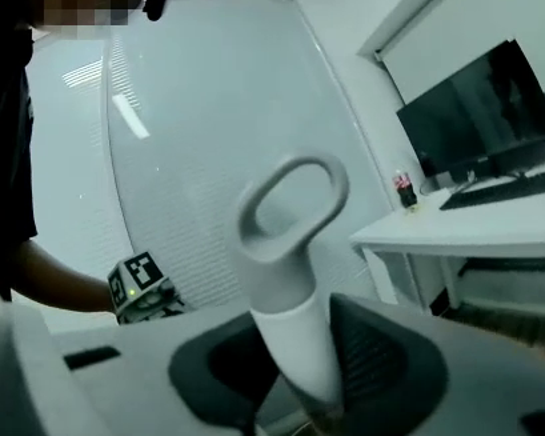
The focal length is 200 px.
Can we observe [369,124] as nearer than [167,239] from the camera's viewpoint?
No

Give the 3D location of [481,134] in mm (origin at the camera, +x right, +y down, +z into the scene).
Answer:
(760, -305, 454)

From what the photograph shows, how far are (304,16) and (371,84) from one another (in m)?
0.64

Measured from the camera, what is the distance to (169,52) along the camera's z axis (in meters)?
0.75

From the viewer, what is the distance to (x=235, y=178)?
782mm

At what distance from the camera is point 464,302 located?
0.82m

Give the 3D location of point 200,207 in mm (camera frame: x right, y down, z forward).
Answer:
(-264, -36, 747)

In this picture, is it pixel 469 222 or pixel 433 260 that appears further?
pixel 433 260

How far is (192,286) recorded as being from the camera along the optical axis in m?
0.72

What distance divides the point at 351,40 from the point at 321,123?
731mm

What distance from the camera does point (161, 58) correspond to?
0.74m

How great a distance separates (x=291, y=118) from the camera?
859 mm

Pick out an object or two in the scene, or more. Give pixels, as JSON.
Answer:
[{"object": "looped broom handle", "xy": [293, 256]}]

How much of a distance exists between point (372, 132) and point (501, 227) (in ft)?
2.72

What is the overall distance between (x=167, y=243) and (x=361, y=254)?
2.657 feet

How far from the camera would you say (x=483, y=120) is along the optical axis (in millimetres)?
426

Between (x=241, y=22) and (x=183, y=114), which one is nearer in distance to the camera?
(x=183, y=114)

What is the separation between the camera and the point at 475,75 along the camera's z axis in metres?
0.37
